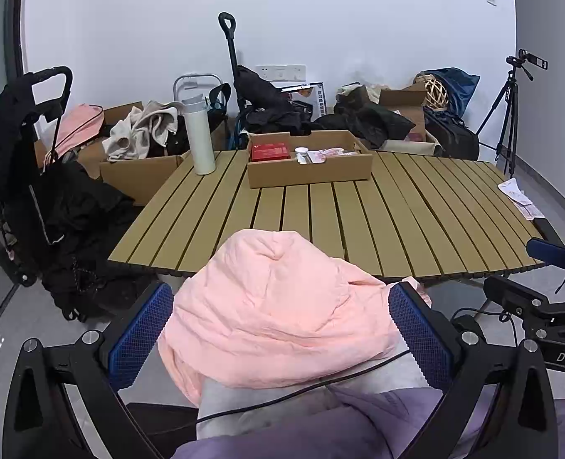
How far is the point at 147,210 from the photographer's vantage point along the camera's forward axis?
563mm

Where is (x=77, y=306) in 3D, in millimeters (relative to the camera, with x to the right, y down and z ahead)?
(-699, 283, 646)

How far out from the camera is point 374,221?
1.642 feet

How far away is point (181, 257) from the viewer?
1.459ft

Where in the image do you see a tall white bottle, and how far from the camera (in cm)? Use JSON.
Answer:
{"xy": [199, 136], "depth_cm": 61.8}

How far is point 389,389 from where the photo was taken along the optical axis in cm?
23.5

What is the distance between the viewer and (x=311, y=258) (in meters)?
0.324

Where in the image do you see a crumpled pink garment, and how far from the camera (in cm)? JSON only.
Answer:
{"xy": [282, 306], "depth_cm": 29.7}

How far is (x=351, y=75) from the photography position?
106.7 centimetres

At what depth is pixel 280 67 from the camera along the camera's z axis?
1091 mm

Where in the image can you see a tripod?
(506,119)

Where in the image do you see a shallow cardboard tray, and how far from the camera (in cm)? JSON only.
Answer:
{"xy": [307, 179], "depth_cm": 61.4}

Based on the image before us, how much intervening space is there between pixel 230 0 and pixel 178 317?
1.356 meters

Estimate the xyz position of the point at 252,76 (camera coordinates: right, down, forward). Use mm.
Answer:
(-128, -647, 944)

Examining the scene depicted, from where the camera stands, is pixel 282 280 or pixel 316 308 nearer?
pixel 316 308

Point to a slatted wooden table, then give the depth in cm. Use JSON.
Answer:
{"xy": [406, 215], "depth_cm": 51.5}

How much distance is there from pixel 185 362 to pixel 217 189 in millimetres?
442

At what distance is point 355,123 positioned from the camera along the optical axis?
79.1cm

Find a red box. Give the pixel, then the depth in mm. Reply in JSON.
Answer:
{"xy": [271, 151], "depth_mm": 696}

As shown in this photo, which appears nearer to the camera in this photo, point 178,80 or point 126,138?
point 126,138

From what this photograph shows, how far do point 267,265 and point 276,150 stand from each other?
1.479ft

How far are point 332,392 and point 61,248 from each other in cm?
92.5

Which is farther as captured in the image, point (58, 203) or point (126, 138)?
point (126, 138)
